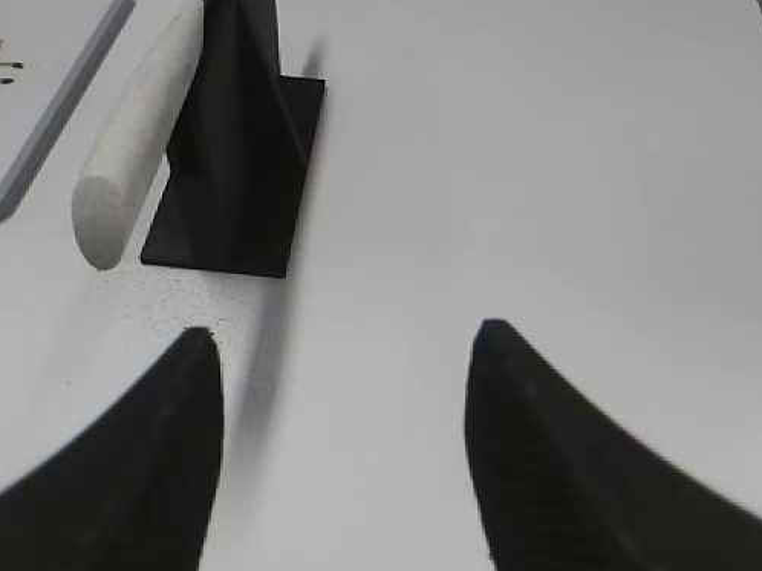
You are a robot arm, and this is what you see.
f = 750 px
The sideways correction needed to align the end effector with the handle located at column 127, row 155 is 71 mm left.
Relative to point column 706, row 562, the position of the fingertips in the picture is higher.
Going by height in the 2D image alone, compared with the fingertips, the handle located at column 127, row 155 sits higher.
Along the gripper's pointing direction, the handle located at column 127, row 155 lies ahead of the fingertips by 142 mm.
